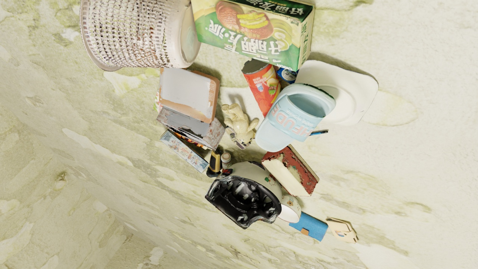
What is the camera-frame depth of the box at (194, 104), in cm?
98.2
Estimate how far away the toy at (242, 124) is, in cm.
95.0
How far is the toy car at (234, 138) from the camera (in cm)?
103.8
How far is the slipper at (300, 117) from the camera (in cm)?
74.1
